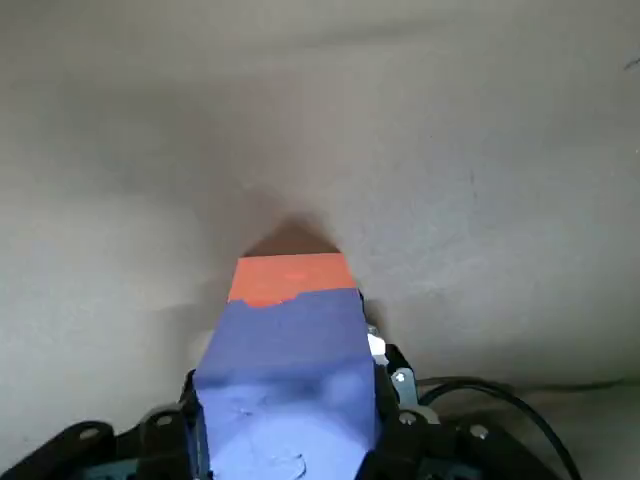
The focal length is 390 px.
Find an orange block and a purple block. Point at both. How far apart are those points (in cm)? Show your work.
Orange block: at (265, 280), depth ≈ 20.3 cm
Purple block: at (283, 379), depth ≈ 12.3 cm
Difference across the image ≈ 2.9 cm
Depth difference = 20.3 − 12.3 = 8.0 cm
Distance = √(difference across the image² + depth difference²) = √(2.9² + 8.0²) = 8.5 cm
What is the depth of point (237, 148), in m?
0.216
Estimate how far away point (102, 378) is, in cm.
25.5
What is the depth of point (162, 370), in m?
0.256
